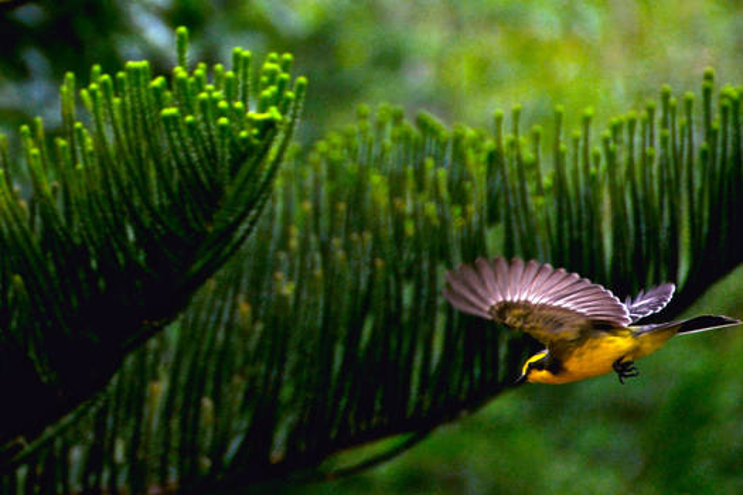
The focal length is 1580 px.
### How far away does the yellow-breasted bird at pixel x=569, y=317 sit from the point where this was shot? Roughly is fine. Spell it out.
Ninety-two centimetres

